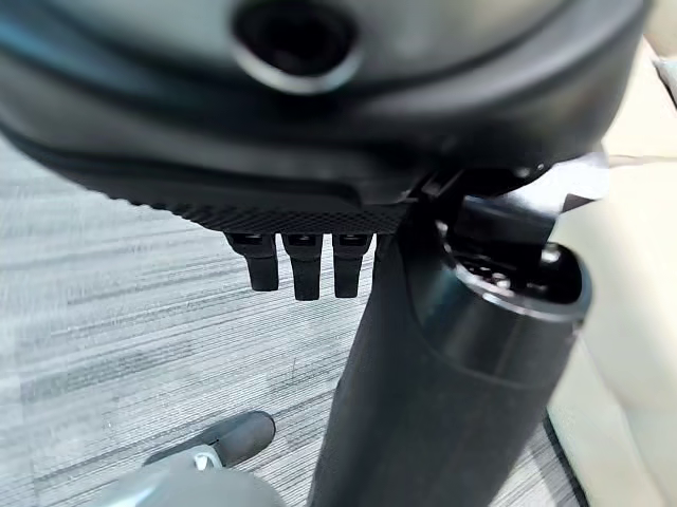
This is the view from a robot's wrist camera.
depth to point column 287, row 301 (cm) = 65
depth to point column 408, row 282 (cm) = 7
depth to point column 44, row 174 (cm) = 58
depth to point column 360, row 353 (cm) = 8
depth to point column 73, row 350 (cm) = 53
